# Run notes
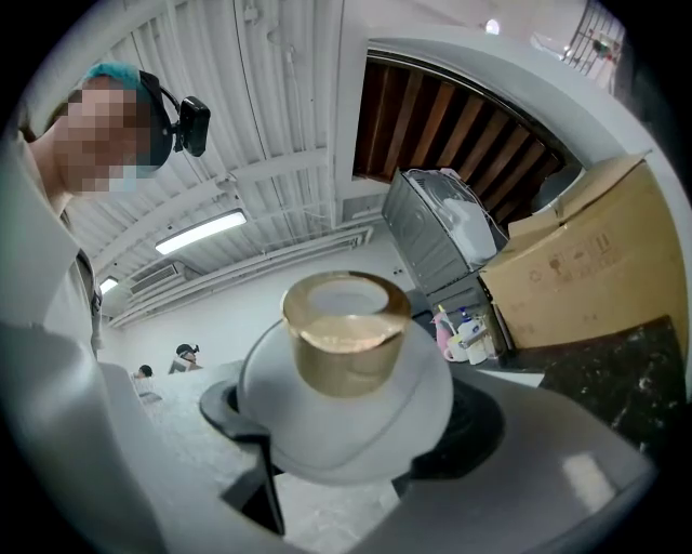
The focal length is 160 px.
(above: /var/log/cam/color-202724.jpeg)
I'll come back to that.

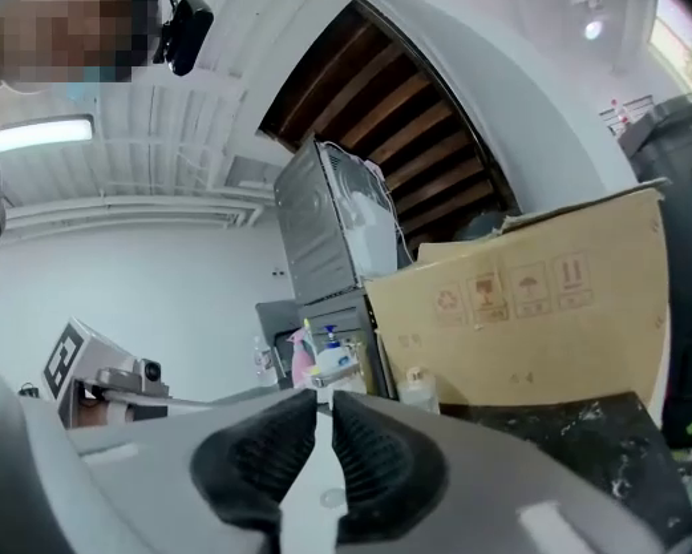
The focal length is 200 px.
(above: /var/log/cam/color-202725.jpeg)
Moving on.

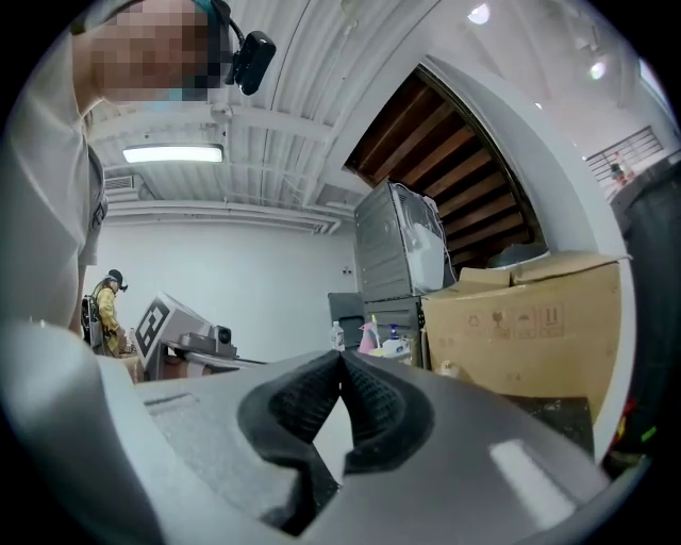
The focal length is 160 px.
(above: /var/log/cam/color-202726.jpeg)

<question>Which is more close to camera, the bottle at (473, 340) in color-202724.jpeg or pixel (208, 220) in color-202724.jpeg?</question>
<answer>The bottle at (473, 340) in color-202724.jpeg.</answer>
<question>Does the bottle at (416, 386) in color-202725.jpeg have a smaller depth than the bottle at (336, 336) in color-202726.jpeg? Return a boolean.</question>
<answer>True</answer>
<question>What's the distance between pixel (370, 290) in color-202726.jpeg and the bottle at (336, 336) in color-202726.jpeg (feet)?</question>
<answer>Approx. 1.5 ft.</answer>
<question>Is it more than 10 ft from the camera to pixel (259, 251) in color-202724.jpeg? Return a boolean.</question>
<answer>False</answer>
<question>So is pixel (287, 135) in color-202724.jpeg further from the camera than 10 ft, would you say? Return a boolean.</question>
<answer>False</answer>
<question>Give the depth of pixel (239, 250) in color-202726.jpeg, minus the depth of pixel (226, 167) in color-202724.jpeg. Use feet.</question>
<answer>3.1 ft.</answer>
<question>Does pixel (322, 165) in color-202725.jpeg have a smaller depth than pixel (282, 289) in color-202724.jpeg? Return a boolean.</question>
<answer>True</answer>
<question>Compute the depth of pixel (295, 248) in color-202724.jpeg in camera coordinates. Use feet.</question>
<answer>Approx. 7.7 ft.</answer>
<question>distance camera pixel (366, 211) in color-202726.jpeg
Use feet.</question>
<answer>Approx. 4.1 ft.</answer>
